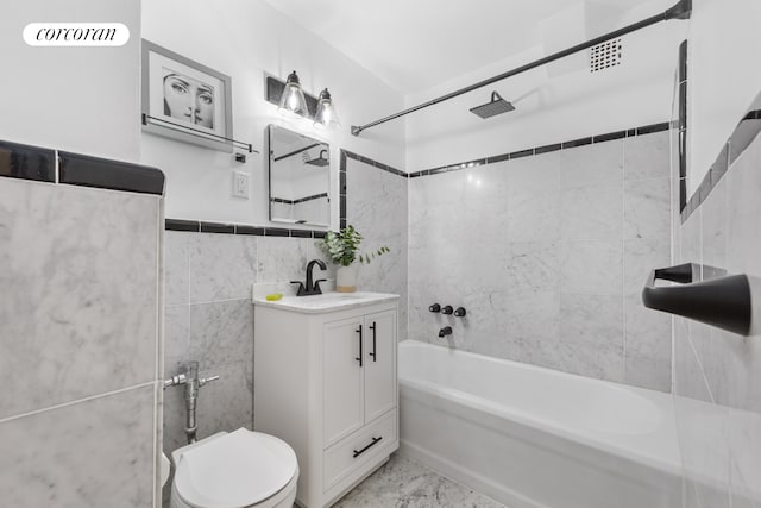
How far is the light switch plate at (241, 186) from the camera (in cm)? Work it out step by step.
Opposite edges: (241, 171), (241, 198)
Real size: about 13.9 cm
Size in pixels = 198 - 171 = 27 px
Focal length: about 330 px
Distance from the camera = focal length * real size / size in pixels = 330 * 13.9 / 27 = 169.9 cm
